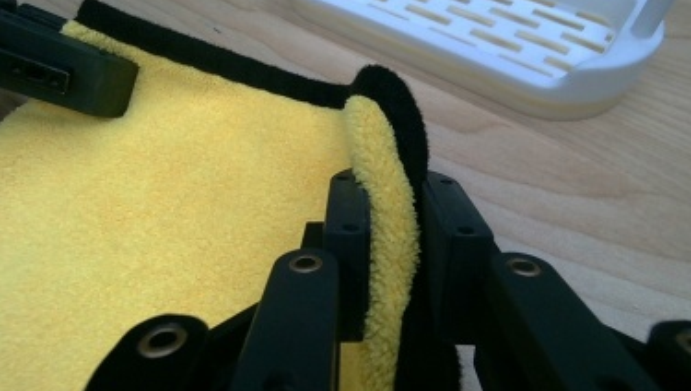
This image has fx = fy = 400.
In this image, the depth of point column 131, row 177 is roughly five inches.
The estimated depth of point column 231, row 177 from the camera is five inches.
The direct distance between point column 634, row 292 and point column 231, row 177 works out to five inches.
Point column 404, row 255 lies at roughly four inches from the camera.
